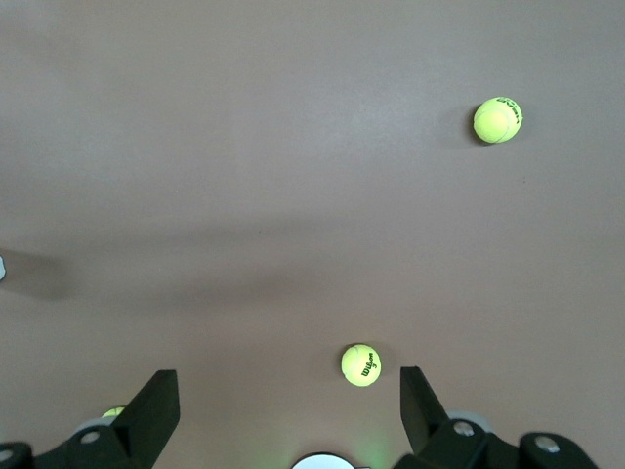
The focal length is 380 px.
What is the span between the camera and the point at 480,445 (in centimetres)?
9.8

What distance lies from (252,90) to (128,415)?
1.849 ft

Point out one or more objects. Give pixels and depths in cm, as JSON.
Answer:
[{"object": "tennis can", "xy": [2, 267], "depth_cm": 65.5}]

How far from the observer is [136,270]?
66.3cm

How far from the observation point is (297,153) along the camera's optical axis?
617 millimetres

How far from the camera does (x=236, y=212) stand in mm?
638

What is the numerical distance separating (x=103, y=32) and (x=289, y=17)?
292 millimetres

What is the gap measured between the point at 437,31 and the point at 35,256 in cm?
77.0

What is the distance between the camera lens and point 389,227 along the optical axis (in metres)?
0.64

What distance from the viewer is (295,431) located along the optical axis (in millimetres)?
723

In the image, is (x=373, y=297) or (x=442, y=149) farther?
(x=373, y=297)

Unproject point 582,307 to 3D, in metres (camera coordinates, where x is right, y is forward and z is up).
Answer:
(0.472, 0.660, -0.126)

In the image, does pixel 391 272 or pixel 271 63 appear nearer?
pixel 271 63

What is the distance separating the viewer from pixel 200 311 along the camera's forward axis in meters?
0.68

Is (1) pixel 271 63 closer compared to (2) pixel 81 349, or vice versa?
(1) pixel 271 63

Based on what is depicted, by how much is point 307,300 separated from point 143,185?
0.34 meters

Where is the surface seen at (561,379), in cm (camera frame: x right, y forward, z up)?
(45.3, 68.9, -26.4)

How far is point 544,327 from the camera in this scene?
2.195 ft
